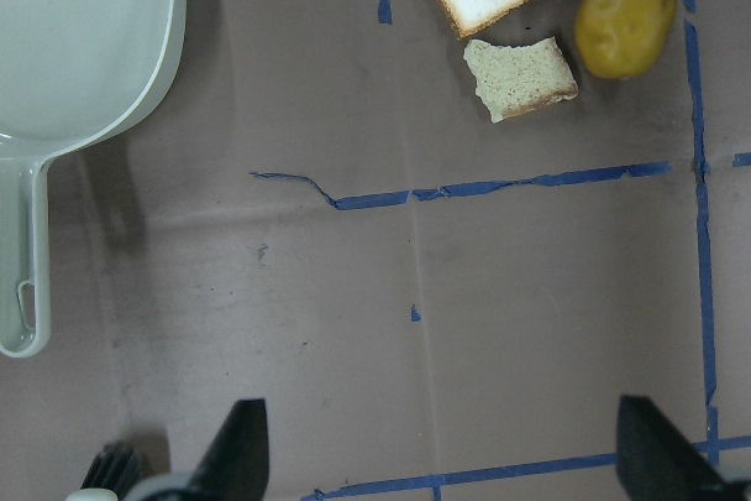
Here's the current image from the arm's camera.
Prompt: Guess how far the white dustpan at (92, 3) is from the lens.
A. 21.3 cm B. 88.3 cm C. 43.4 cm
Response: C.

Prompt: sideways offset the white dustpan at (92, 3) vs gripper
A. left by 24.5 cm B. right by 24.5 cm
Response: A.

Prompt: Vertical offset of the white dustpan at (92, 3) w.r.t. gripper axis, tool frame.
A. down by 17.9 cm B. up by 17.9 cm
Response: B.

